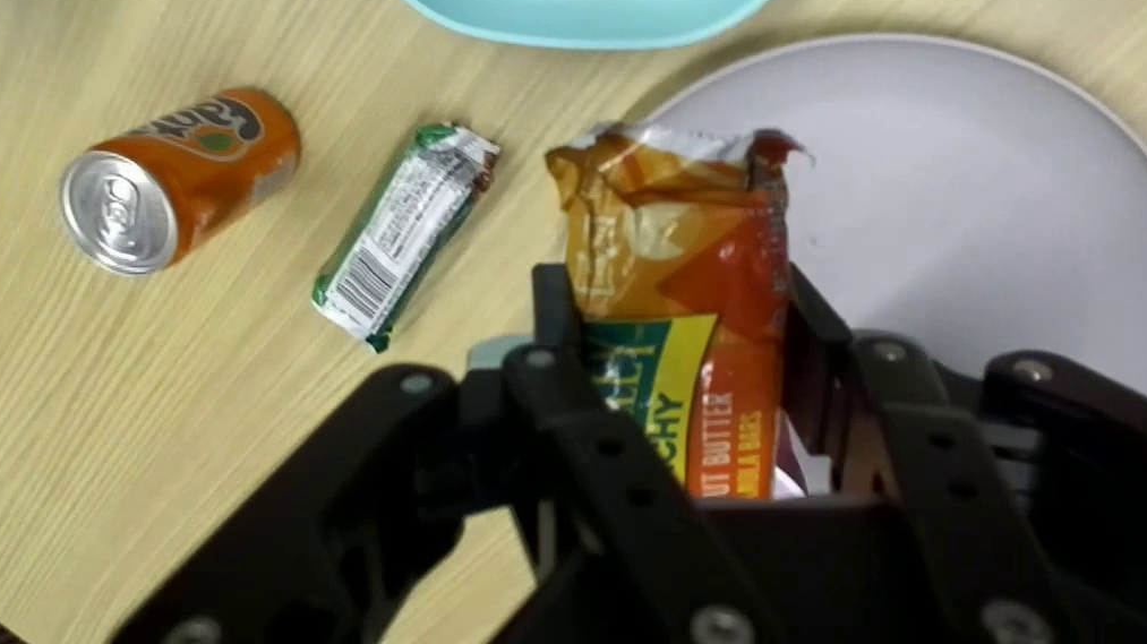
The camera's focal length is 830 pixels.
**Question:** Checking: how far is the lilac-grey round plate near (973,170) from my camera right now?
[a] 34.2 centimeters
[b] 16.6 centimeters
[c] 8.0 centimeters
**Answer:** a

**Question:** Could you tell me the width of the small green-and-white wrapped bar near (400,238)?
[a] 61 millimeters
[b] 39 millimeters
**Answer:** b

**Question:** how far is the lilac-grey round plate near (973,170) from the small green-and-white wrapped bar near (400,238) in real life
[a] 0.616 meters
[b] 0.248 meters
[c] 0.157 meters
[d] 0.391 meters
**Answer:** b

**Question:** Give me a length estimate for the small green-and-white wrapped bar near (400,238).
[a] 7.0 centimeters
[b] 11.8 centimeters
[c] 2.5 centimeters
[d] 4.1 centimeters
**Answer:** b

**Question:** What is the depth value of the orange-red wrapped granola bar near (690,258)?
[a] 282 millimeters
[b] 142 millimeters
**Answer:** b

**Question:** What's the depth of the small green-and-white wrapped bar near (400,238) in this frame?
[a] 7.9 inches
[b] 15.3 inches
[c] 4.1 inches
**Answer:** b

